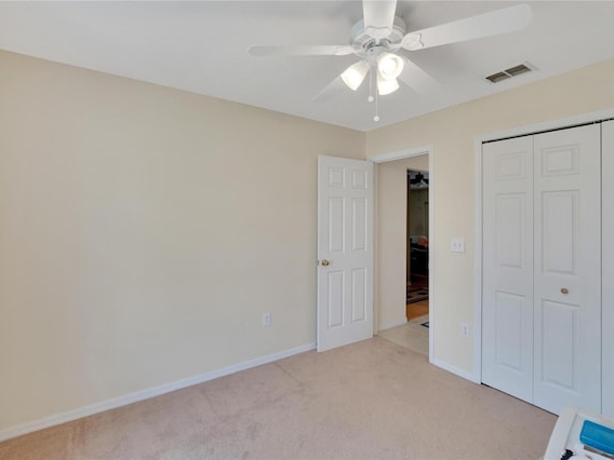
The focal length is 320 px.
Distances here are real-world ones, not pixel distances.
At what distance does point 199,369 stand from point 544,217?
116 inches

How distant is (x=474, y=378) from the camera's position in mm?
2735

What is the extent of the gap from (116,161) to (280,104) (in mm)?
1422

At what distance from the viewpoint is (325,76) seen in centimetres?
230

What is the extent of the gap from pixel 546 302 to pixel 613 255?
521 millimetres

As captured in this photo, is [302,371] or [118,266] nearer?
[118,266]

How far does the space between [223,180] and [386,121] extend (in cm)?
182

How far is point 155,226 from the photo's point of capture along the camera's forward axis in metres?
2.50

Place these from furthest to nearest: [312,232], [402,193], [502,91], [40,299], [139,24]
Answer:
1. [402,193]
2. [312,232]
3. [502,91]
4. [40,299]
5. [139,24]

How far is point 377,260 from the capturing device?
3926 mm

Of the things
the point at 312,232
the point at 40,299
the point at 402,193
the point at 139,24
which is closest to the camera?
the point at 139,24

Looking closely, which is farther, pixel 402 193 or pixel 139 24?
pixel 402 193

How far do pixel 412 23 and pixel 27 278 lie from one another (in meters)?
2.75

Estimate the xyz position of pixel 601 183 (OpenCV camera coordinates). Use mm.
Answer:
(1898, -303, 2064)

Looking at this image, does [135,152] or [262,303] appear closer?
[135,152]

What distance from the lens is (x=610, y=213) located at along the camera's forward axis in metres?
2.03

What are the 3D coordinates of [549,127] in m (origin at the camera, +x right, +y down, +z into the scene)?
(1.74, -0.73, 2.31)

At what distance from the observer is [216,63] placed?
2.16 m

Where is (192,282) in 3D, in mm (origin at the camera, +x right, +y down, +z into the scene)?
(-943, 434, 2670)

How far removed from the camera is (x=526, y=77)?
2.30 m

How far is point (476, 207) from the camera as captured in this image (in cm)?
272

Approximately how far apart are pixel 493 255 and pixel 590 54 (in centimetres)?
147

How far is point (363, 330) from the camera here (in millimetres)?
3660
